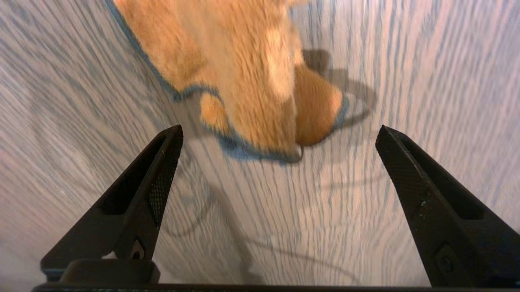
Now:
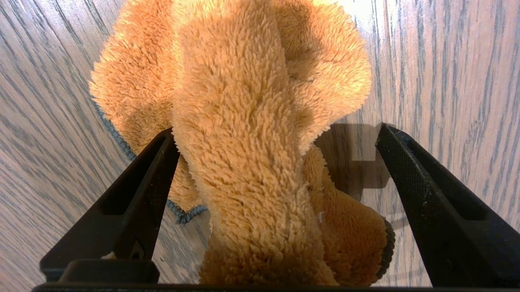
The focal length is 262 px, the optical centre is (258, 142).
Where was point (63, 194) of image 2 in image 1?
[65, 73]
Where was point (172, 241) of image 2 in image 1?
[164, 121]
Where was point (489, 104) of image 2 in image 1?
out of view
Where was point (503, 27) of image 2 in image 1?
out of view
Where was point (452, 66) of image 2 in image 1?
out of view
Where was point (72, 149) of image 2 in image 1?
[72, 25]
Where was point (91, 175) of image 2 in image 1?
[90, 53]
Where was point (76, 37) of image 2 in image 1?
out of view
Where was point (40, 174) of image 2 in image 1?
[41, 51]
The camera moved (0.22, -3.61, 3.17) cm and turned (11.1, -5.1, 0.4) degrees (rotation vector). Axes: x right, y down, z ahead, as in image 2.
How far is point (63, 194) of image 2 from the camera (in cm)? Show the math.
Match in image 1: (65, 73)
Lens distortion: small
Without the rotation = (65, 73) rotated by (-11.1, 5.1, -0.4) degrees = (104, 129)
Shift in y = 129 − 194 = -65 px
Pixels from centre = 129 − 142 = -13 px
Depth = (focal length × move down − pixels from centre × move ahead) ÷ shift = (262 × (-3.61) − (-13) × 3.17) ÷ (-65) = (-945.82 − (-41.21)) ÷ (-65) = -904.61 ÷ (-65) = 13.9 cm
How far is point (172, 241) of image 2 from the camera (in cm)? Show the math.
Match in image 1: (164, 121)
Lens distortion: small
Without the rotation = (164, 121) rotated by (-11.1, 5.1, -0.4) degrees = (189, 172)
Shift in y = 172 − 241 = -69 px
Pixels from centre = 172 − 142 = 30 px
Depth = (focal length × move down − pixels from centre × move ahead) ÷ shift = (262 × (-3.61) − 30 × 3.17) ÷ (-69) = (-945.82 − 95.1) ÷ (-69) = -1040.92 ÷ (-69) = 15.1 cm
